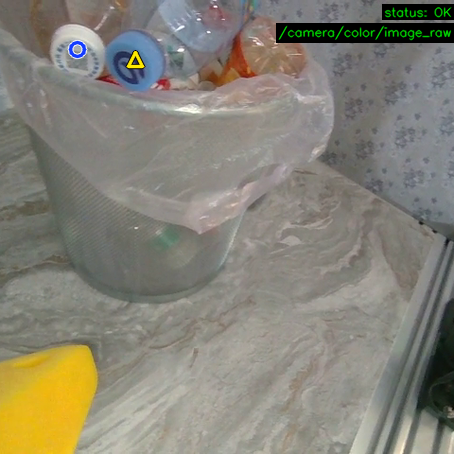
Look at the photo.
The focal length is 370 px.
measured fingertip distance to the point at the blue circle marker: 23 centimeters
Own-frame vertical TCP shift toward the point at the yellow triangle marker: Up
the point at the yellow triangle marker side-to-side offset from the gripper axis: Left: 8 centimeters
